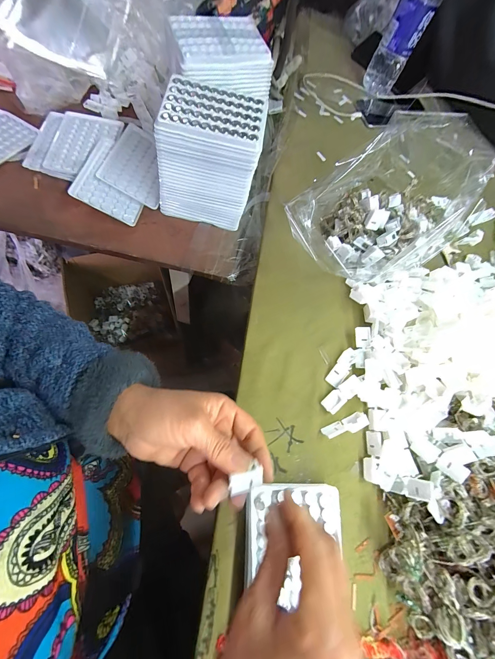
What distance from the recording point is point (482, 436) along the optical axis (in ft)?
0.98

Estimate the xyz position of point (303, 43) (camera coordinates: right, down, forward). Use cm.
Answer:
(12.1, -61.8, 59.5)

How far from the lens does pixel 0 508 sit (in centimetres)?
19.5

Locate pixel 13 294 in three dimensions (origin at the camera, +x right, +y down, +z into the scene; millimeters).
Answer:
(-243, -37, 287)

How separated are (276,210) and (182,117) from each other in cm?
17.5

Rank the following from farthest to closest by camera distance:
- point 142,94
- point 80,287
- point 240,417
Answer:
point 80,287 → point 142,94 → point 240,417

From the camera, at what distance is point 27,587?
19.3 cm

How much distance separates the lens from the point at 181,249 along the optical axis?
43.5cm

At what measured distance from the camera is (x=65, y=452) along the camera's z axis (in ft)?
0.85

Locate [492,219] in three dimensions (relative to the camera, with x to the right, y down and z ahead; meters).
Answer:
(0.452, -0.203, 0.507)

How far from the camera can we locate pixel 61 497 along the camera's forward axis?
23.8cm

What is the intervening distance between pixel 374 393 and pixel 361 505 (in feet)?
0.42

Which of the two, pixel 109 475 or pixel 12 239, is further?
pixel 12 239

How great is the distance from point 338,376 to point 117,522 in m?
0.34

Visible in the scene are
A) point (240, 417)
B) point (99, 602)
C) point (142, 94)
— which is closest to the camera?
point (240, 417)

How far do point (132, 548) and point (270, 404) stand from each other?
264 mm

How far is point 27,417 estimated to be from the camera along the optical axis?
22.7 centimetres

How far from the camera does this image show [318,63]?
23.81 inches

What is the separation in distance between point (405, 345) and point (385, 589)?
26.8 centimetres

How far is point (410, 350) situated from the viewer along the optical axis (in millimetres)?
348

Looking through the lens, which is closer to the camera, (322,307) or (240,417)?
(240,417)

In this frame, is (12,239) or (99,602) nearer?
(99,602)

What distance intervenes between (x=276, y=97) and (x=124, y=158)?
318mm
